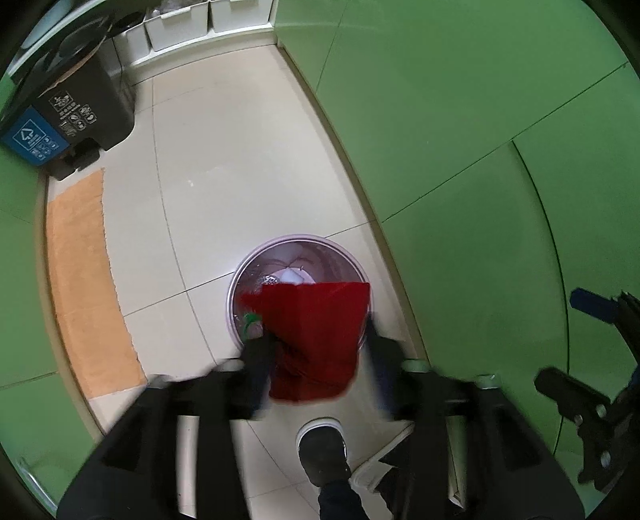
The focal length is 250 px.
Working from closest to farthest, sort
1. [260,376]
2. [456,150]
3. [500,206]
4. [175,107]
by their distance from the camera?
[260,376]
[500,206]
[456,150]
[175,107]

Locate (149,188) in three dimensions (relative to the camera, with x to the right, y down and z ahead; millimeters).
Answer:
(-424, -176, 492)

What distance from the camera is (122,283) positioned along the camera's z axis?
17.51 inches

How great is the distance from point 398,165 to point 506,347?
1.172 ft

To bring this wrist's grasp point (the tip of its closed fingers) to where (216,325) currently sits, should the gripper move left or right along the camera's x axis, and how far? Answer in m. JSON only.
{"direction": "left", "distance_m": 0.221}

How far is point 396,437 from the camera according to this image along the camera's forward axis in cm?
52.9

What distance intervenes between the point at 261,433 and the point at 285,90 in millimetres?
935

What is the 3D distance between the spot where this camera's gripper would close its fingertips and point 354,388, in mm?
490

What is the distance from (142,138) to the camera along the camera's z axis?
501 mm

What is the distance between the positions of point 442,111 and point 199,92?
2.245 ft

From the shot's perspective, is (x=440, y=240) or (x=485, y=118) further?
(x=440, y=240)

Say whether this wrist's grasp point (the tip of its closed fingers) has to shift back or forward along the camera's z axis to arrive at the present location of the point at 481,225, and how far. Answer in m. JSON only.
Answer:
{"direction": "forward", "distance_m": 0.147}

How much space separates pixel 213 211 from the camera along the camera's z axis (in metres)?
0.521

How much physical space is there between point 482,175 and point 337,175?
1.327 feet

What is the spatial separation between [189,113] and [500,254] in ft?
2.580

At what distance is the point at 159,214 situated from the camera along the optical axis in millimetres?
490

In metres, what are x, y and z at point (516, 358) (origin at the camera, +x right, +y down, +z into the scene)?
(0.302, 0.152, 0.263)

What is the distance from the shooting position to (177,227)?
1.629 feet

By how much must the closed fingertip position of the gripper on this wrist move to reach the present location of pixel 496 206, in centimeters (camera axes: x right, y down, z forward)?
(21.9, -10.0, 11.2)

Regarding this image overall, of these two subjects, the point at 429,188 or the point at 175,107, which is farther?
the point at 175,107

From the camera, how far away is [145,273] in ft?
1.522

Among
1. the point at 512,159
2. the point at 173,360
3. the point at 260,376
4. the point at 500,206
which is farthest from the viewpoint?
the point at 173,360

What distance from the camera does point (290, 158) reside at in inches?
22.85

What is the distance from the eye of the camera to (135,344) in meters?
0.431

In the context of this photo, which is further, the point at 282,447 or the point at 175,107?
the point at 175,107

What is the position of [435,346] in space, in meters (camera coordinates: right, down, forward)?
(0.263, 0.196, 0.486)

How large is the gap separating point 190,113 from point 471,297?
80.2 cm
